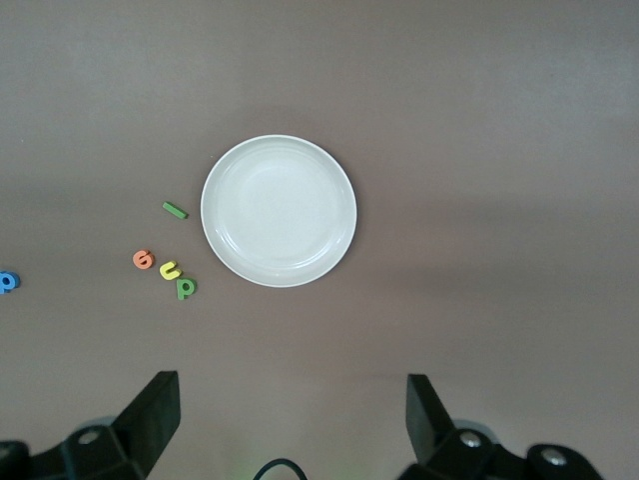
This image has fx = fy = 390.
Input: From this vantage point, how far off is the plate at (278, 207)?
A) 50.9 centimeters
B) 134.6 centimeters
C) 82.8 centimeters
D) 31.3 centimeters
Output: A
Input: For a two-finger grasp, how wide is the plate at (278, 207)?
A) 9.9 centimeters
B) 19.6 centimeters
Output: B
